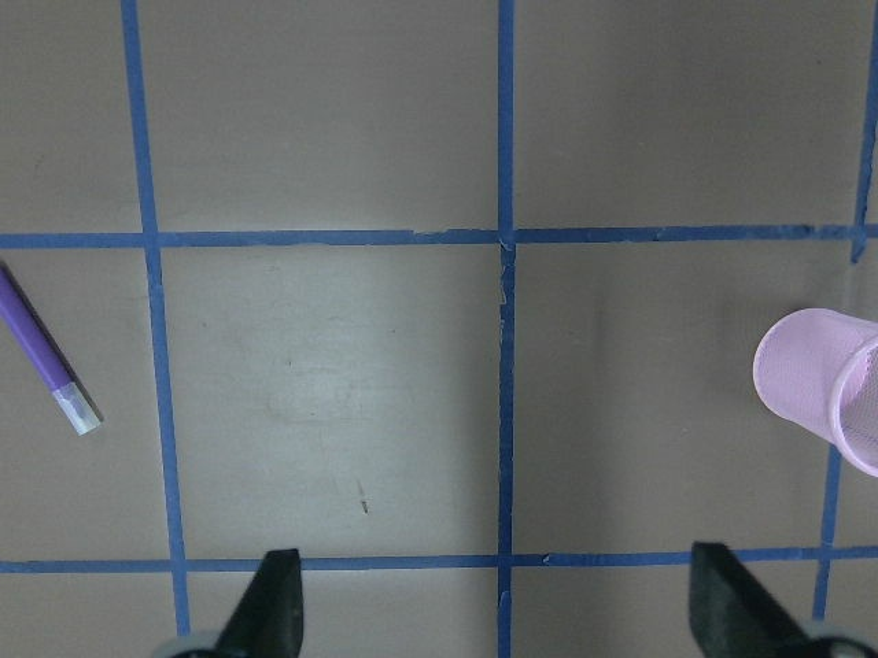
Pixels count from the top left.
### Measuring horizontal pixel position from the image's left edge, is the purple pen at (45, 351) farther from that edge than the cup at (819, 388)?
No

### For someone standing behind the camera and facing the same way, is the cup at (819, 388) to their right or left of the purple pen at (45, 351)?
Right

